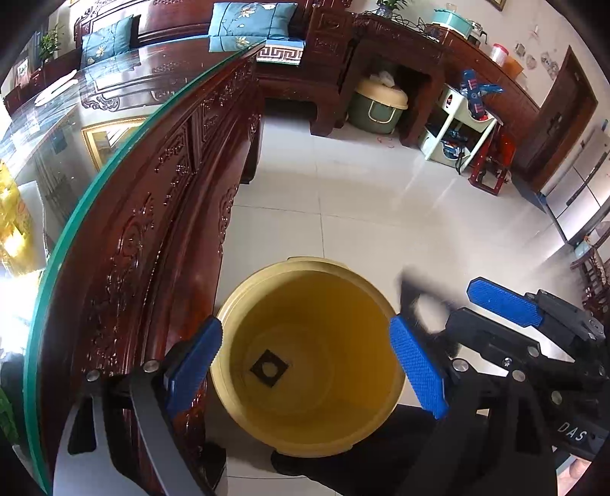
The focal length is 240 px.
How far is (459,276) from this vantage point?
82.3 centimetres

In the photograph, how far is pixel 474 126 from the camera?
1.030 meters

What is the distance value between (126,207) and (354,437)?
13.99 inches

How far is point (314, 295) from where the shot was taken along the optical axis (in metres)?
0.446

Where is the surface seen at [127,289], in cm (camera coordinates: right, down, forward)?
(-13.8, 2.7, 14.2)

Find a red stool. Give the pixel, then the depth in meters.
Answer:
[492, 164], 1.257 meters

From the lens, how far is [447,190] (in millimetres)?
1152

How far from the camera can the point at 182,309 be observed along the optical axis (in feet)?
0.733

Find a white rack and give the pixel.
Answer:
(454,126)

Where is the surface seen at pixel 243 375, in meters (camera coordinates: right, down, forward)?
(-0.144, 0.276, 0.475)

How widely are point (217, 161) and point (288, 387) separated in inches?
19.27

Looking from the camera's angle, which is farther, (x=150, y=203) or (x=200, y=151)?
(x=200, y=151)

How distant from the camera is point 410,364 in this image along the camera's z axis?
3.26 inches

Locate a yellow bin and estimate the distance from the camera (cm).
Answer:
(305, 267), 37.3 cm

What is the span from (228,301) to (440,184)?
1323 mm

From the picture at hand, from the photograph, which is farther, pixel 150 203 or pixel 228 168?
pixel 228 168

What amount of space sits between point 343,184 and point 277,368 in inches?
29.27

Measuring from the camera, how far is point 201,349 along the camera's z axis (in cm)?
8.7

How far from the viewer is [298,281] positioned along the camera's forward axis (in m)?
0.402

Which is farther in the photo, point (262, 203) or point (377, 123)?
point (377, 123)
